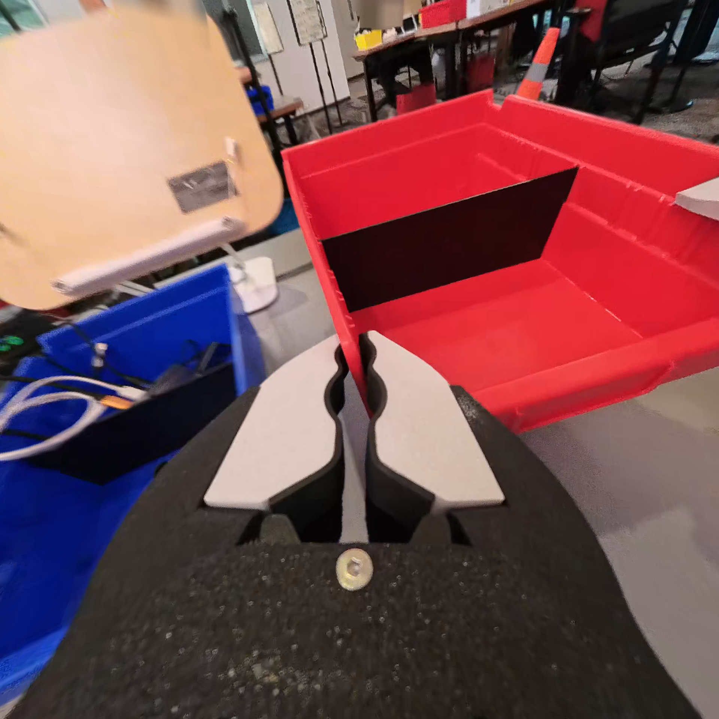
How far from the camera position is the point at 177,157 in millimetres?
339

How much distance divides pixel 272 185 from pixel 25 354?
467 mm

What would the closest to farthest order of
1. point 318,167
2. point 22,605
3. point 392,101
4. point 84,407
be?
point 22,605 < point 318,167 < point 84,407 < point 392,101

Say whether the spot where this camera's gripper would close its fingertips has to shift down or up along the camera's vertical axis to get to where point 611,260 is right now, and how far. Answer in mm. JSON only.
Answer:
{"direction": "up", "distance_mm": 58}

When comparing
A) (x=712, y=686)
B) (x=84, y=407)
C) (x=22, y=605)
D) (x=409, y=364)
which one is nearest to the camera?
(x=409, y=364)

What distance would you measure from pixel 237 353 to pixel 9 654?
0.23m

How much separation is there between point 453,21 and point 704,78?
2128 millimetres

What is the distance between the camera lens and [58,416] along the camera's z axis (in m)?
0.29

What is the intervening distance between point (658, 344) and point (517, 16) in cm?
317.6

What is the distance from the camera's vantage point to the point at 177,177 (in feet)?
1.13

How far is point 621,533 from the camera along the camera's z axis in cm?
18.6

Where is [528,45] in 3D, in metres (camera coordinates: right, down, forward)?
(2.152, -3.997, 3.840)

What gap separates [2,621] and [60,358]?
9.64 inches

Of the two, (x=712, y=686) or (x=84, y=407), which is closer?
(x=712, y=686)

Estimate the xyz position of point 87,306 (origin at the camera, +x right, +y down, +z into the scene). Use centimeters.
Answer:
(-79.7, -15.4, 88.4)

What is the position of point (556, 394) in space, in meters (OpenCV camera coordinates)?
(0.084, 0.015, 0.129)

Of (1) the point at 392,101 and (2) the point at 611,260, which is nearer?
(2) the point at 611,260

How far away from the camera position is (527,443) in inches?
9.26

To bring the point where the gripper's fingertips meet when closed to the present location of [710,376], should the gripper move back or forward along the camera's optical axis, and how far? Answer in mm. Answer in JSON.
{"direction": "forward", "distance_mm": 93}

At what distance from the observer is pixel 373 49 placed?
306.0 centimetres

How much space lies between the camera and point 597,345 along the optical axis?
203 millimetres

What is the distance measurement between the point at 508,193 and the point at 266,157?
283mm

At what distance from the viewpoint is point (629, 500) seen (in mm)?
196

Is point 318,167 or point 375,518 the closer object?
point 375,518

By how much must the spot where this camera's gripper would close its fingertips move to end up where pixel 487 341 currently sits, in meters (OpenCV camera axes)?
(0.095, -0.003, 0.078)

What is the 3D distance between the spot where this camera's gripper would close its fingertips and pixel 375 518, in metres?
0.15

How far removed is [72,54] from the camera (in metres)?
0.30
